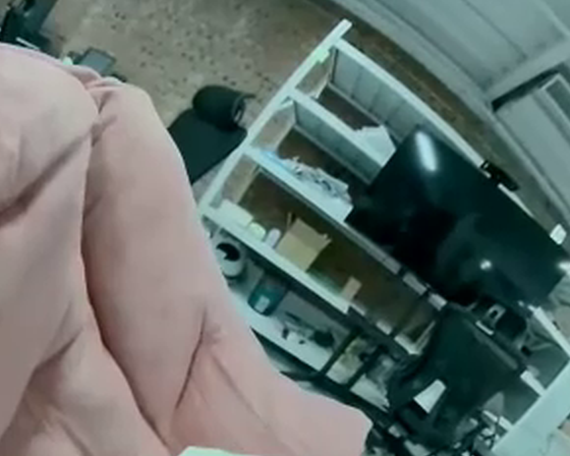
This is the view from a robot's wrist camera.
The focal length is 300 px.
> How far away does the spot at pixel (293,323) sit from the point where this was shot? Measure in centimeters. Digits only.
217.8
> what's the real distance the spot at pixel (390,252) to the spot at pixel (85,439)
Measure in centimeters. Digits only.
167.4
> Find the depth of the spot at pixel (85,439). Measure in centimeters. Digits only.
20.2
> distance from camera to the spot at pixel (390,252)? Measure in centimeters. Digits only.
167.5
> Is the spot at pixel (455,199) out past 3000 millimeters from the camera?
nope
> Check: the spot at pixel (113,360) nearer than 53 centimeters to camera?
yep
